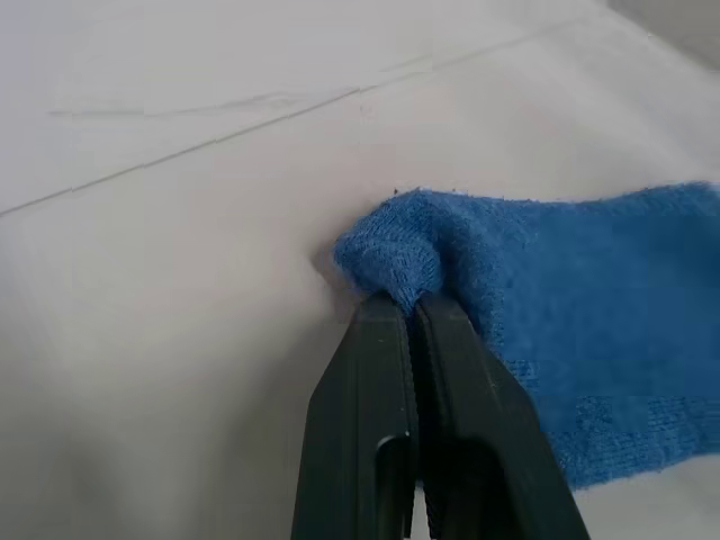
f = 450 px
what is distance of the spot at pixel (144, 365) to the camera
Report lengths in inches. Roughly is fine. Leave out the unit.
3

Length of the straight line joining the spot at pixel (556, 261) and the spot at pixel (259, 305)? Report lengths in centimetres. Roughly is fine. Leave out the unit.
8

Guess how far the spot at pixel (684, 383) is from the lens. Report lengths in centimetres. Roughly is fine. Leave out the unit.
10

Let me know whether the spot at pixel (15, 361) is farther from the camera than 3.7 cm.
Yes.

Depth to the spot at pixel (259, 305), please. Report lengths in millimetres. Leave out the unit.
100

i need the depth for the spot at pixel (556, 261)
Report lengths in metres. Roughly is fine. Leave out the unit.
0.12

